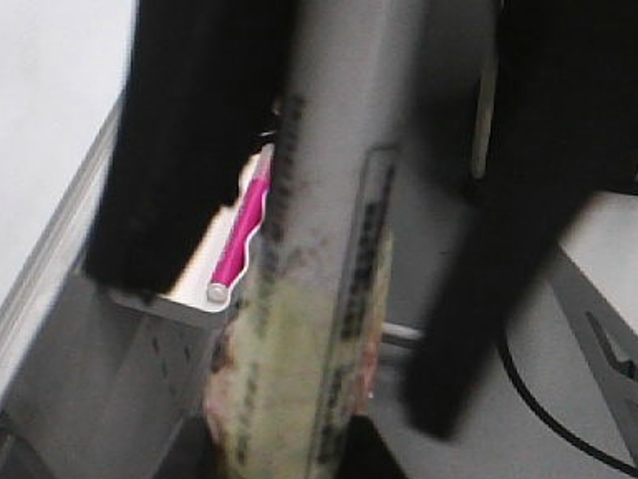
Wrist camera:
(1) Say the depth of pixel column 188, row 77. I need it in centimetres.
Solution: 8.2
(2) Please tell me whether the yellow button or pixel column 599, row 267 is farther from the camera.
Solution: yellow button not visible
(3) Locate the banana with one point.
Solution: not in the image
